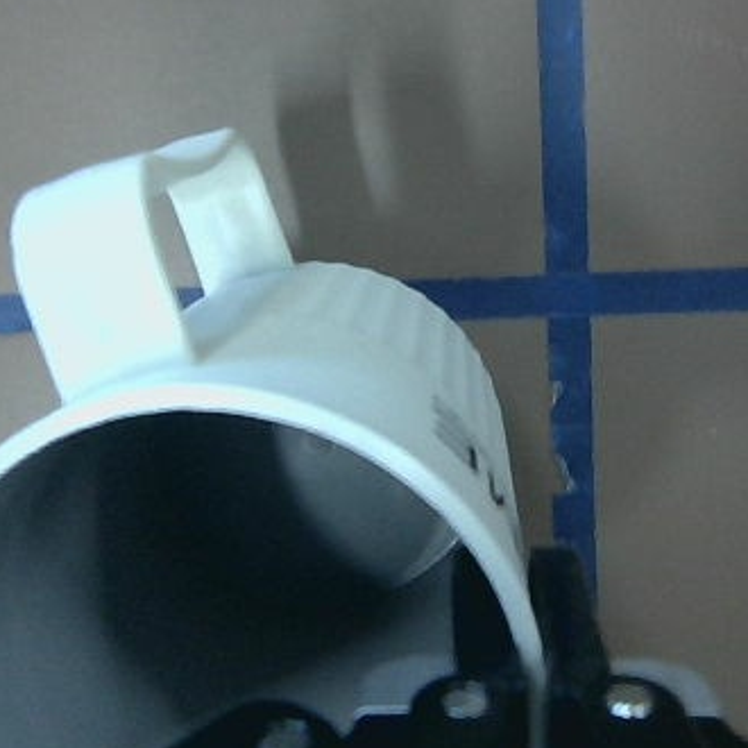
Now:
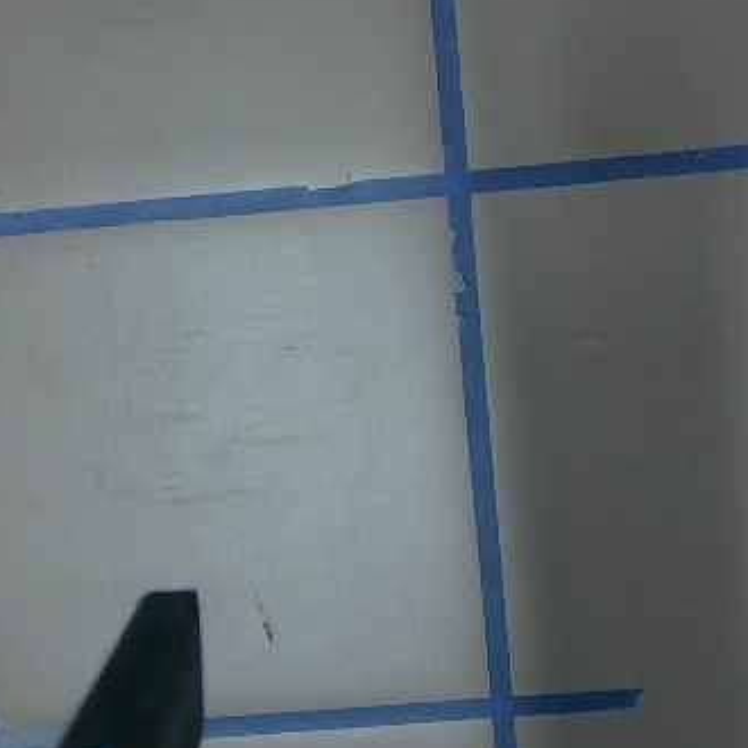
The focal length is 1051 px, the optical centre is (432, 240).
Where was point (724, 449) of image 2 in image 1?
out of view
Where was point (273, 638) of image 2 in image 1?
out of view
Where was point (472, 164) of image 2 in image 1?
[598, 261]
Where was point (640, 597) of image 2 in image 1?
out of view
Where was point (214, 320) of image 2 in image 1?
hidden
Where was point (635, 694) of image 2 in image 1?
out of view
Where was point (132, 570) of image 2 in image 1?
out of view
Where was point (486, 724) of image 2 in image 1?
out of view
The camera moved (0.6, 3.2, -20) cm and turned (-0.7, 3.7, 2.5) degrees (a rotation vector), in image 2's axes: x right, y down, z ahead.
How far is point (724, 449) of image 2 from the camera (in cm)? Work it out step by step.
Match in image 1: out of view, so can't triangulate
Estimated depth: about 45.6 cm
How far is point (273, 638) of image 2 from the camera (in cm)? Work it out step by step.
Match in image 1: out of view, so can't triangulate
Estimated depth: about 47.5 cm
